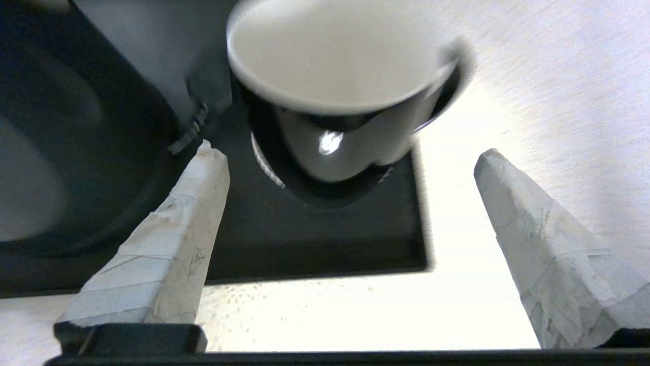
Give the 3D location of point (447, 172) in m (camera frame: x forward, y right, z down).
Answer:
(0.230, 0.084, -0.010)

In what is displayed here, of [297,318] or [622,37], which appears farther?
[622,37]

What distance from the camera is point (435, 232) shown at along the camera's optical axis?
22.0 centimetres

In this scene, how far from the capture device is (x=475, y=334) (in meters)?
0.204

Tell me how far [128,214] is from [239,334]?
106 mm

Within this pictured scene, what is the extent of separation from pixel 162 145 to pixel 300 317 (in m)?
0.147

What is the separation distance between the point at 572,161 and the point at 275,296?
226 mm

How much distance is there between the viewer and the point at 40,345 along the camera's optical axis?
200 millimetres

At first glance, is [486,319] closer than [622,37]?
Yes

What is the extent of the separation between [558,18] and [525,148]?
124 mm

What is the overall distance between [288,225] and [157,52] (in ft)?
0.566

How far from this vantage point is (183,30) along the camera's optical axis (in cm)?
25.9

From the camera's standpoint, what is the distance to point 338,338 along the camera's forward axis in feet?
0.659

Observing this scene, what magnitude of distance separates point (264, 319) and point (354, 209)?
3.54 inches

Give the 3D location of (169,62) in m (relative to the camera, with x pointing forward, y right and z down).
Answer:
(0.253, -0.122, -0.096)

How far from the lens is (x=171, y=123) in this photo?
0.783ft

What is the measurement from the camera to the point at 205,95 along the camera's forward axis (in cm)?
23.3

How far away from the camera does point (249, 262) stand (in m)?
0.215

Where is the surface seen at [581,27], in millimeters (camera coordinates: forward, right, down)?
(264, 206, -128)

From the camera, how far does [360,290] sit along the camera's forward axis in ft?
0.683
